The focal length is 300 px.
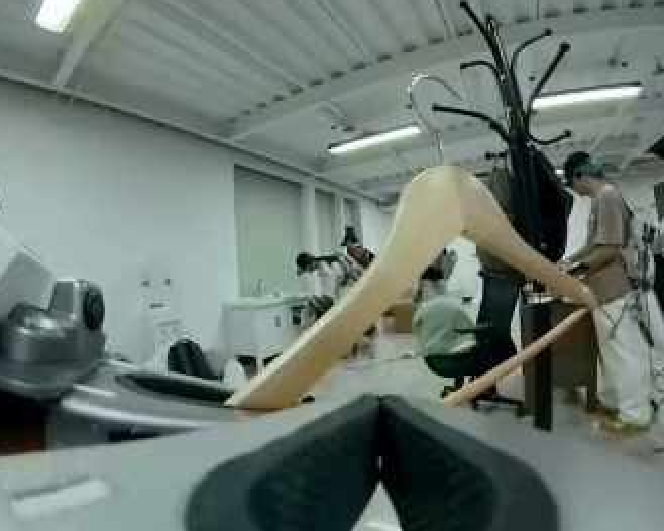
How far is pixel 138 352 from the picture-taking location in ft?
8.757

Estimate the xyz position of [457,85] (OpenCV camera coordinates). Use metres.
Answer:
(1.306, -1.949, 2.787)

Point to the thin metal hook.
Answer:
(412, 93)

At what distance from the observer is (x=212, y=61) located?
234.8 cm

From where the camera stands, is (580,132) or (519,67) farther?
(580,132)

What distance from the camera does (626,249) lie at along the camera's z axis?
116.2 cm

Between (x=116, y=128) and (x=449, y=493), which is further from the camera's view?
(x=116, y=128)

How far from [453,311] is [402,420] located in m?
2.167

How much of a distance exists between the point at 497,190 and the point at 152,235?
3.177m

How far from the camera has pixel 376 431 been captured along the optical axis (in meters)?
0.101

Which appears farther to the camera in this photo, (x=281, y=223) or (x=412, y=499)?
(x=281, y=223)

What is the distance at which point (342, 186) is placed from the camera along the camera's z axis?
504.9cm

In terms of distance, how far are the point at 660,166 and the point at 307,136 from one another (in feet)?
19.874

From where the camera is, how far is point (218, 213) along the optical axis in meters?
3.656

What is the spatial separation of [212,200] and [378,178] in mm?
2628

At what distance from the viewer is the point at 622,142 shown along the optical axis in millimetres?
3393

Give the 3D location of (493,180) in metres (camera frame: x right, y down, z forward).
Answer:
(0.419, -0.222, 0.707)

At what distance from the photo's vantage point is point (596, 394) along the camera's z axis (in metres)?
1.436
